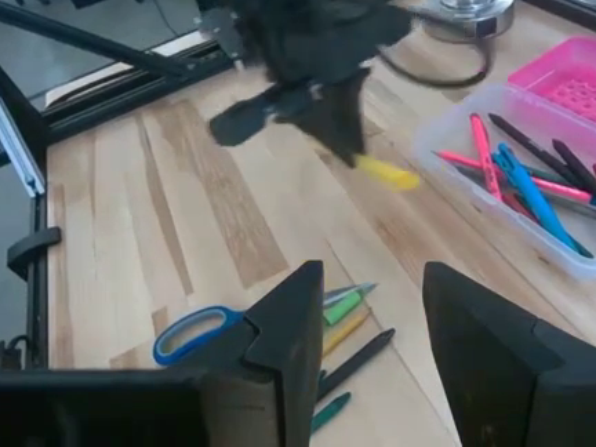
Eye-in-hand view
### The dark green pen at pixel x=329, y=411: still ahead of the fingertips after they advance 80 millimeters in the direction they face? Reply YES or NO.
YES

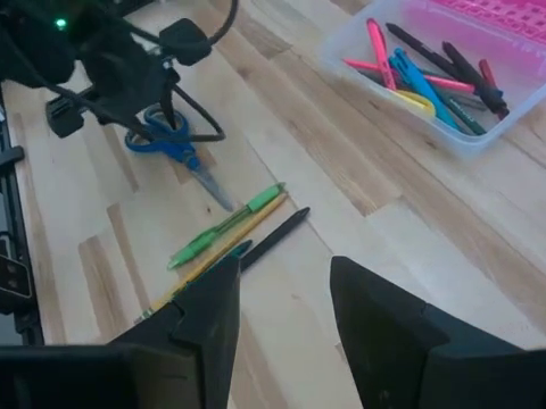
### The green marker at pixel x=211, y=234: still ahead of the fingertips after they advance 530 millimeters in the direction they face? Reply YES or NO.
NO

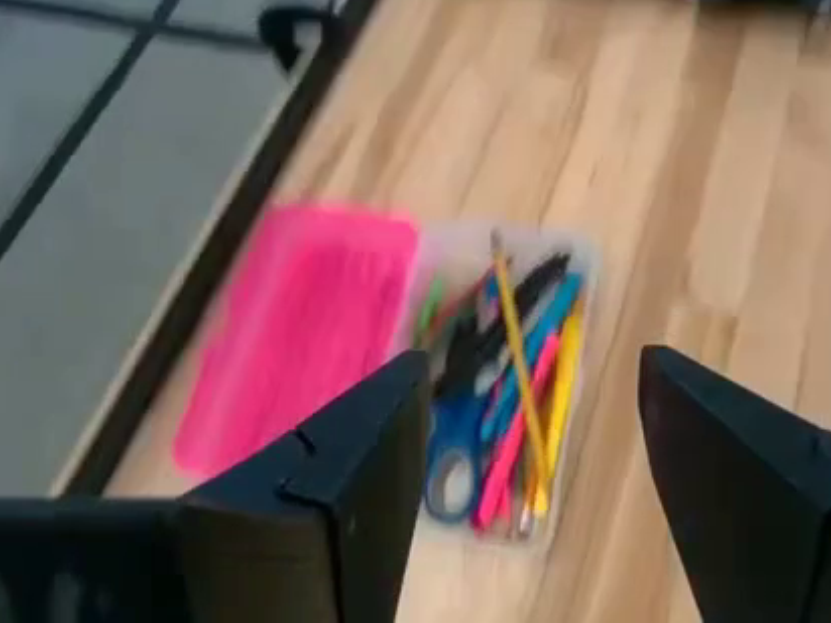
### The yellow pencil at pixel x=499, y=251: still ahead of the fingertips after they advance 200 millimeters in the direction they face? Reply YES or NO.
YES

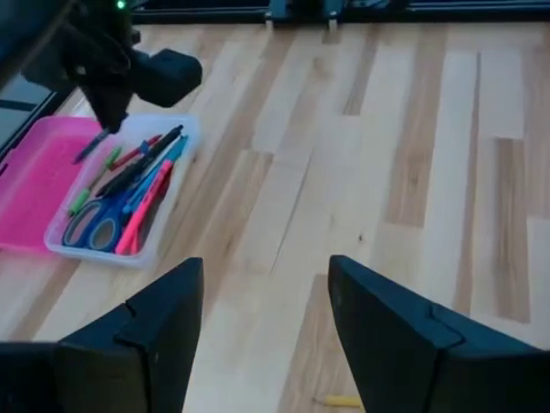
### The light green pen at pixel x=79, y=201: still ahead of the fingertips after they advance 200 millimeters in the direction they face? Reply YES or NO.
YES

